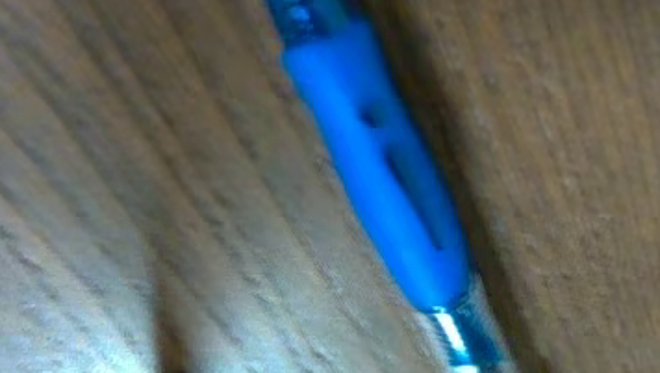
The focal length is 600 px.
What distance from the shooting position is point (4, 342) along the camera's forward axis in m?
0.10

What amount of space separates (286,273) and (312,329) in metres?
0.01

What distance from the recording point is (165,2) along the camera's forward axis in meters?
0.08

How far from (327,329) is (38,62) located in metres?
0.06

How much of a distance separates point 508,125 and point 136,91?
2.01 inches

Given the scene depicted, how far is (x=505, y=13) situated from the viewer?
80mm

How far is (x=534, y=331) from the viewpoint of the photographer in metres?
0.10

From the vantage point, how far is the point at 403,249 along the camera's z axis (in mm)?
81

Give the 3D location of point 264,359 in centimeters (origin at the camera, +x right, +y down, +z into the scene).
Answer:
(-1.0, 2.8, 10.1)

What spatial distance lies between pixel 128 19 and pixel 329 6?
25 millimetres

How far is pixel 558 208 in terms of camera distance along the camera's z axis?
93 mm

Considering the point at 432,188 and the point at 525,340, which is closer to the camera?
the point at 432,188

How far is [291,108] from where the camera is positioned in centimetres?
8.4

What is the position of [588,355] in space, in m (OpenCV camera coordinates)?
(0.049, 0.032, 0.107)

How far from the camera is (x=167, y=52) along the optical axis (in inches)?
3.14

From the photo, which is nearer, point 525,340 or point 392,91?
point 392,91

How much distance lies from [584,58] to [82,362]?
0.290 ft

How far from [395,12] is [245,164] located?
2.9 cm

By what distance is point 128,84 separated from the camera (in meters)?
0.08

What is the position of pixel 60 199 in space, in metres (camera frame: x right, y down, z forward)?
(-0.036, 0.002, 0.088)
